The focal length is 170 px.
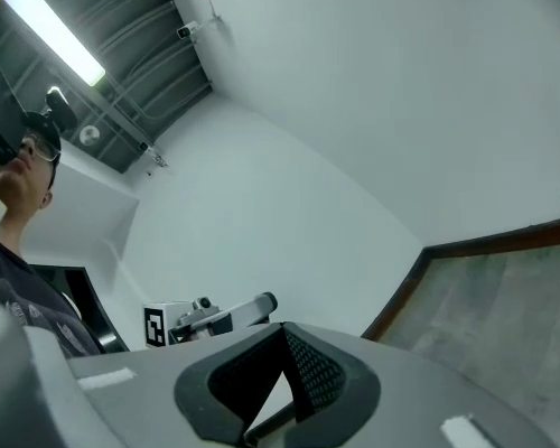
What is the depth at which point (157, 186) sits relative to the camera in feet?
5.572

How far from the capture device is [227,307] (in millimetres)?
1332

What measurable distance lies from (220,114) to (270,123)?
2.255ft

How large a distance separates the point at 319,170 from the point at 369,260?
94.9 centimetres

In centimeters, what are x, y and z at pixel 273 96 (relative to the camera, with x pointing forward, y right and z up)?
(139.5, -6.2, 118.5)

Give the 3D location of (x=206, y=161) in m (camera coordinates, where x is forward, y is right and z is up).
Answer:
(1.710, -0.785, 0.675)

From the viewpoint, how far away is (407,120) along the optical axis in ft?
2.348

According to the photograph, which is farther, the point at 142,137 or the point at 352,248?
the point at 142,137

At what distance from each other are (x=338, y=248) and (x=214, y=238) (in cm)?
111.1

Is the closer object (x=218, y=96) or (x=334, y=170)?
(x=334, y=170)

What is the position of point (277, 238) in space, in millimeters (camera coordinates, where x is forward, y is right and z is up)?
(1451, -25, -120)

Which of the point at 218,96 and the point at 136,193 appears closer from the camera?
the point at 136,193

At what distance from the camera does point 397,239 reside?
1372 millimetres

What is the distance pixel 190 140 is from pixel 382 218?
2.259 m

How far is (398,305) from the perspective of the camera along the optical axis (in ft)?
3.962

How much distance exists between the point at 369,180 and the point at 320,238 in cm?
65.6

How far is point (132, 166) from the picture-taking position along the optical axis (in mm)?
1846

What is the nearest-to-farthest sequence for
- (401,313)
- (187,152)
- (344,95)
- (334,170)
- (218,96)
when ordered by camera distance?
(344,95) < (401,313) < (334,170) < (187,152) < (218,96)

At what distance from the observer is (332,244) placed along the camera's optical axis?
1405mm

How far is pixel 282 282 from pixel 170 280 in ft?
3.546

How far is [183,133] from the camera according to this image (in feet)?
6.132

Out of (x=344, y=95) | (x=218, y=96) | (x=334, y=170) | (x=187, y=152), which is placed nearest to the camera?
(x=344, y=95)

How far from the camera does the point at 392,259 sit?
4.367 ft
